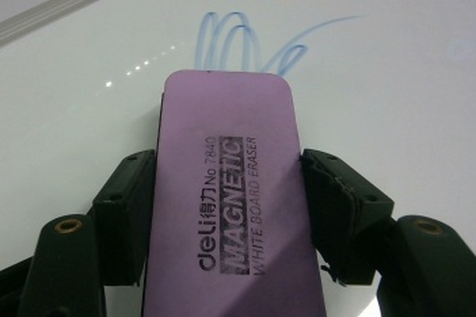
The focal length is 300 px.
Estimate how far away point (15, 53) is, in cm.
16.1
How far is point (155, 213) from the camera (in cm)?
8.3
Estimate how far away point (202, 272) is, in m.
0.076
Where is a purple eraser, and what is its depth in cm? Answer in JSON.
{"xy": [233, 274], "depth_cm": 7.6}
